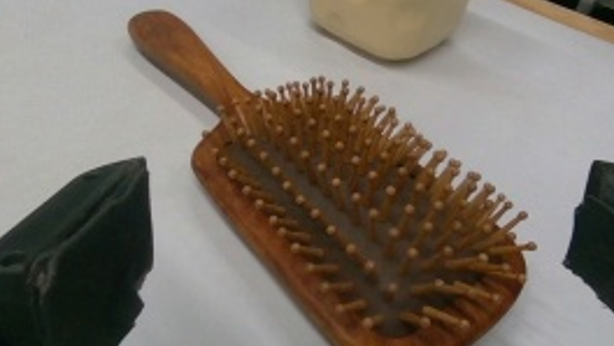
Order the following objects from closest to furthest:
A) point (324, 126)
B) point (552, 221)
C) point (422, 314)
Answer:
point (422, 314), point (324, 126), point (552, 221)

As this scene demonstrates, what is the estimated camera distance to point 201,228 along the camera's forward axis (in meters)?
0.194

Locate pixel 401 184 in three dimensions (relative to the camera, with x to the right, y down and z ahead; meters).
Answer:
(0.033, 0.004, 0.179)

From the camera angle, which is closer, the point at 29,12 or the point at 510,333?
the point at 510,333

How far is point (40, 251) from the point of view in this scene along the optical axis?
6.5 cm

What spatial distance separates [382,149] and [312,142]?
27 millimetres

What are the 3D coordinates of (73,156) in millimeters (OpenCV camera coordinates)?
(-99, -7, 214)

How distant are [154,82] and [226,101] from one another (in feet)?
0.169

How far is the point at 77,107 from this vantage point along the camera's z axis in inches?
9.37

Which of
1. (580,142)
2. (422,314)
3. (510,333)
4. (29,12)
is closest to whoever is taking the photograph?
(422,314)

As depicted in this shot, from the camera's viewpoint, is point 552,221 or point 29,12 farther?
point 29,12

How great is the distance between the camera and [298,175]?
18.6 centimetres

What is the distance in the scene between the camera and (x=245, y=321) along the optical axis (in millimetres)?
168

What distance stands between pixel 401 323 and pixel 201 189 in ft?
0.327

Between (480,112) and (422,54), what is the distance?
0.210ft

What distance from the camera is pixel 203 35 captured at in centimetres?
30.4

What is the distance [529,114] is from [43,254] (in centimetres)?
27.5

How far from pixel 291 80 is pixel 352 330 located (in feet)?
0.532

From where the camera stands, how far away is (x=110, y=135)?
8.94 inches

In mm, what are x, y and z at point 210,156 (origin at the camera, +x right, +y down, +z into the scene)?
(-38, -7, 202)

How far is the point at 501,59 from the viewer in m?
0.331

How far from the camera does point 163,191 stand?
0.206 m

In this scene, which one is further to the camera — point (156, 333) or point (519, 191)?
point (519, 191)
